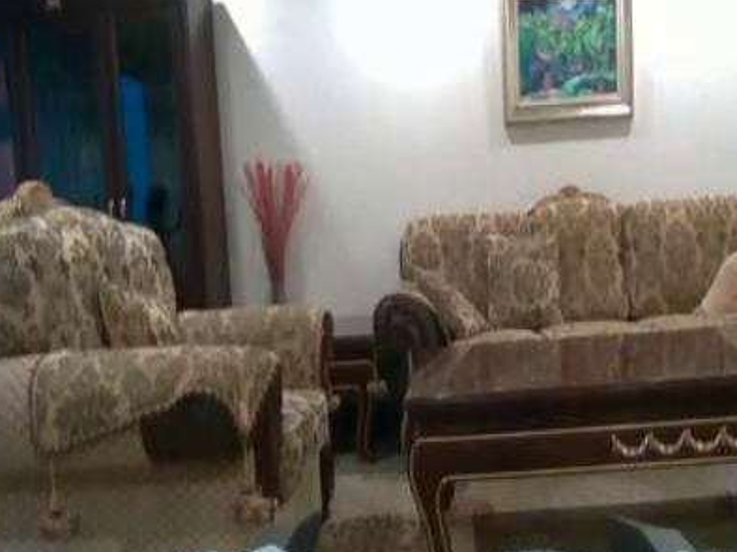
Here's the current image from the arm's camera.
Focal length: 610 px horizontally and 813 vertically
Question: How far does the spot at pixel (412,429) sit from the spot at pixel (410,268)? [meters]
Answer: ~1.71 metres.

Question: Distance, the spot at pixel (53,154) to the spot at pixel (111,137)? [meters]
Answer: ~0.39 metres.

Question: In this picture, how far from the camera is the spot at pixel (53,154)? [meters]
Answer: ~3.74 metres.

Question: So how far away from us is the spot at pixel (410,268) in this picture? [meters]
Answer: ~3.50 metres.

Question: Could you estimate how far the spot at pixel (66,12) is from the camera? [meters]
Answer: ~3.61 metres.

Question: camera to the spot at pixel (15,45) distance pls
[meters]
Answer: ~3.66 metres.

